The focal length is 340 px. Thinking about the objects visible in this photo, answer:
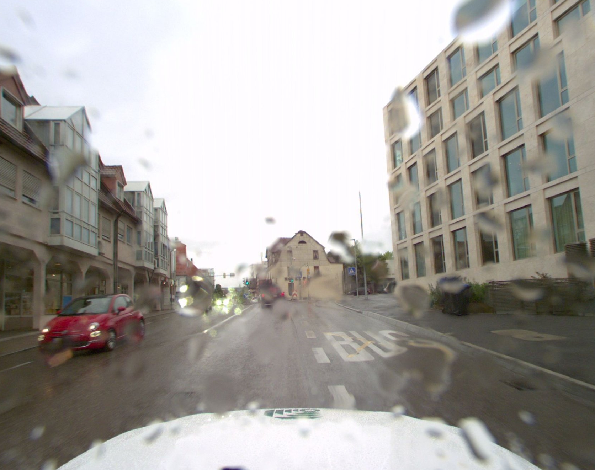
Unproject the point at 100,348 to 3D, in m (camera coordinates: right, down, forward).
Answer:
(-5.11, 2.90, 8.47)

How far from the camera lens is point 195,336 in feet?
33.5

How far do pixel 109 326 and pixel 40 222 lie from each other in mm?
8157

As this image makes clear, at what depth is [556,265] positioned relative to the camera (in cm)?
1953

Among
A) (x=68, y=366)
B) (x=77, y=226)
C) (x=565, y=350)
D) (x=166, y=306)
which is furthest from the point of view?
(x=166, y=306)

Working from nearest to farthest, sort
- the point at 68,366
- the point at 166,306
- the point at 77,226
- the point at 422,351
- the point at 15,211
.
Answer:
the point at 422,351
the point at 68,366
the point at 15,211
the point at 77,226
the point at 166,306

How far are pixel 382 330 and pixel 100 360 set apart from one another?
7.80 metres

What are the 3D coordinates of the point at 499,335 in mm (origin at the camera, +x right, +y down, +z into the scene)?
(4538, 2269, 7719)

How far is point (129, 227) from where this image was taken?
23610mm

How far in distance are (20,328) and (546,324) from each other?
20.2 metres

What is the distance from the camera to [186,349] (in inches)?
316

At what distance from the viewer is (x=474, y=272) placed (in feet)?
83.4

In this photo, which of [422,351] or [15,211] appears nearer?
[422,351]

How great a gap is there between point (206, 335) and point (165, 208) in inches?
910

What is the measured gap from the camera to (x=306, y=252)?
65.0 metres

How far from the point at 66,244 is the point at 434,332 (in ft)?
48.2

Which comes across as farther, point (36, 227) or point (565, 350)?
point (36, 227)

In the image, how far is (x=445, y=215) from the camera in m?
29.1

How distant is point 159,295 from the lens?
97.5ft

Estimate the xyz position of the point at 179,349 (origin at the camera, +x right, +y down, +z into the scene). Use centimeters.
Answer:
(-287, 274, 797)

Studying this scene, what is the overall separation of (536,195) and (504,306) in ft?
37.6

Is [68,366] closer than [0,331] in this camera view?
Yes

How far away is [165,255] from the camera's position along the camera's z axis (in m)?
29.9
